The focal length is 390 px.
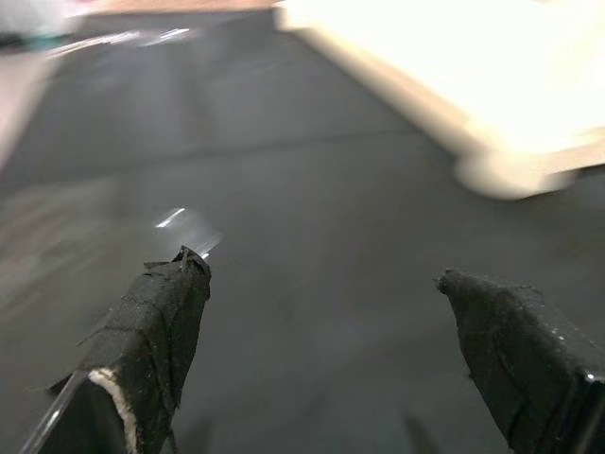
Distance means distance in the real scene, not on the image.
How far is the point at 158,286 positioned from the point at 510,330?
69 mm

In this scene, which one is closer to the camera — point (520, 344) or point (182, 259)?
point (520, 344)

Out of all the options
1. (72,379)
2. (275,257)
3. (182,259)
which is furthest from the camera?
(275,257)

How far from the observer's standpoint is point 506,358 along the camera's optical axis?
0.076m

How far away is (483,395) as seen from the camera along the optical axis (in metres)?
0.083

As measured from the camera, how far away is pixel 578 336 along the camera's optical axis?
0.066m

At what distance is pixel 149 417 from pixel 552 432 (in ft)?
0.228

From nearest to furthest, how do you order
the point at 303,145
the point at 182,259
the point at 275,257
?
the point at 182,259, the point at 275,257, the point at 303,145

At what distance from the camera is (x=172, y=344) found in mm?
76

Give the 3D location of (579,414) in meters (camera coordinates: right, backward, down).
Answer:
(0.043, -0.060, 0.030)

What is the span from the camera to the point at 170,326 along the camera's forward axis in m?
0.075

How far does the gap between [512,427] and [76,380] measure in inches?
3.01

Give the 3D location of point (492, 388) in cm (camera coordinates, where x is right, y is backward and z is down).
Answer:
(3.9, -8.0, 3.5)

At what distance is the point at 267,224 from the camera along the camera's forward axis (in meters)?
0.218

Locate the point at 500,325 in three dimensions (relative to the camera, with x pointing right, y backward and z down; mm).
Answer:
(39, -78, 21)

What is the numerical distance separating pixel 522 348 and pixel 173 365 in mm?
68

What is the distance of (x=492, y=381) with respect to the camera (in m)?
0.080

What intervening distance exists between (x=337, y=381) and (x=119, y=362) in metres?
0.103

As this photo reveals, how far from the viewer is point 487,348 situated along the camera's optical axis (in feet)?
0.271

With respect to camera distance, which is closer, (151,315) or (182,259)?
(151,315)

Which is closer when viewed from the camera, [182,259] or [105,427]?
[105,427]

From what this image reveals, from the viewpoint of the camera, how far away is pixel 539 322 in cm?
7.0

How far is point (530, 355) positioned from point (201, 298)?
0.073 meters
